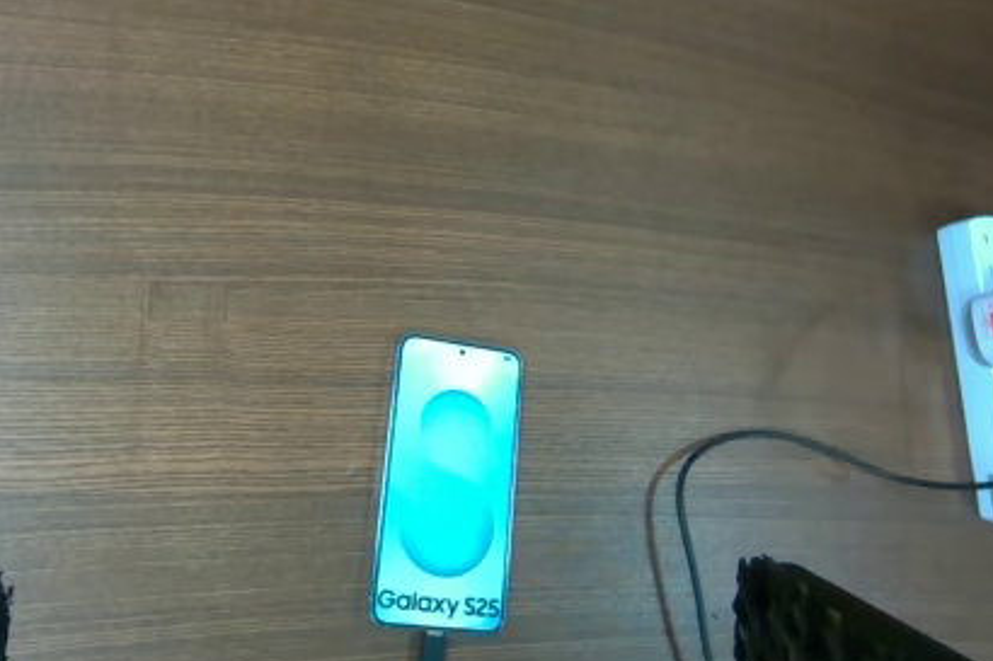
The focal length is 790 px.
The real width of the phone at 451,446 is roughly 70 millimeters.
The overall length of the phone at 451,446 works out to 144 millimeters.
The phone at 451,446 is at a depth of 409 millimeters.
